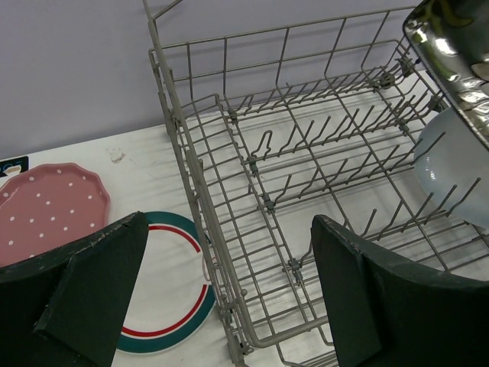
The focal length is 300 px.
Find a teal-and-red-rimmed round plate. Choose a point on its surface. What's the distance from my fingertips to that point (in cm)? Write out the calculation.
Where the fingertips would meet: pixel (227, 220), depth: about 14.9 cm
Teal-and-red-rimmed round plate: pixel (172, 301), depth: about 42.7 cm
Ahead = object depth - fingertip depth = 42.7 - 14.9 = 27.8 cm
Right of the fingertips: about -9.0 cm
Down from the fingertips: about 14.7 cm
Total distance = sqrt(ahead^2 + right^2 + down^2) = sqrt(27.8^2 + (-9.0)^2 + 14.7^2) = 32.7 cm
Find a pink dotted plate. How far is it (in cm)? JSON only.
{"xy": [53, 204], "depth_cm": 48.4}
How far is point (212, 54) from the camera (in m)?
0.492
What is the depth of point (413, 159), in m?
0.518
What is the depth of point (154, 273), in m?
0.444
